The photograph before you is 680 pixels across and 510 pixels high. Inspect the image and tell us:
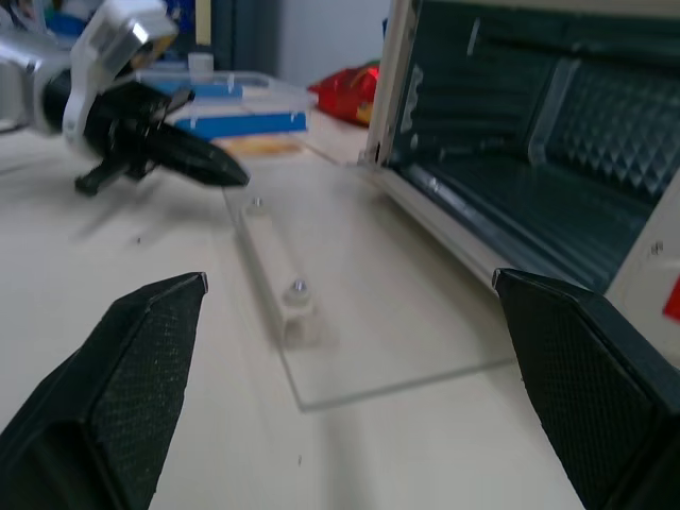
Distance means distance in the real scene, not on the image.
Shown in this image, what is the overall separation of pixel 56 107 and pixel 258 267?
0.188 meters

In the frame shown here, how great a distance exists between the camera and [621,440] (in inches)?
2.39

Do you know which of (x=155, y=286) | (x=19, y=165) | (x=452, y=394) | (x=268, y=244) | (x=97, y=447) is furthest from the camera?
(x=19, y=165)

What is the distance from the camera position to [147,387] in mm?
69

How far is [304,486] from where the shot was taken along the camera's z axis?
158mm

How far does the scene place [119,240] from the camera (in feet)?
0.945

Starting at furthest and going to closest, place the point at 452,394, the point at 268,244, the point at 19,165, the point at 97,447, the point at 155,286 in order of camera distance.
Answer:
the point at 19,165 → the point at 268,244 → the point at 452,394 → the point at 155,286 → the point at 97,447

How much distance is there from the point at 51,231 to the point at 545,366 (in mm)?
319

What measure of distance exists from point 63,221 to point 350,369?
237mm

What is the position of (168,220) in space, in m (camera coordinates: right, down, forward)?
(-0.126, -0.024, 0.318)

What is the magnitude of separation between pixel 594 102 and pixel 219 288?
0.383m

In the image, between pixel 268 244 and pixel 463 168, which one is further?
pixel 463 168

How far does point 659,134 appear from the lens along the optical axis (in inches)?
13.94

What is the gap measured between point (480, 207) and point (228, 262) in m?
0.197

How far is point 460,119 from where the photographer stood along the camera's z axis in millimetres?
407

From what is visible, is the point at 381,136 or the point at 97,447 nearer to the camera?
the point at 97,447

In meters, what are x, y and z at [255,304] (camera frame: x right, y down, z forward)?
(-0.046, 0.030, 0.246)

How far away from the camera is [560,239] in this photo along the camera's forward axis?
0.297 meters

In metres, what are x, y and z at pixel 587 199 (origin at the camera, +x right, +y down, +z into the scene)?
(0.230, -0.048, 0.379)

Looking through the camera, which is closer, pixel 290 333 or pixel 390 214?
pixel 290 333

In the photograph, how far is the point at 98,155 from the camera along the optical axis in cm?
29.9

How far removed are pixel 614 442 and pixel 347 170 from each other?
0.428 meters

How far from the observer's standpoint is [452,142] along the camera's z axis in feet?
1.367
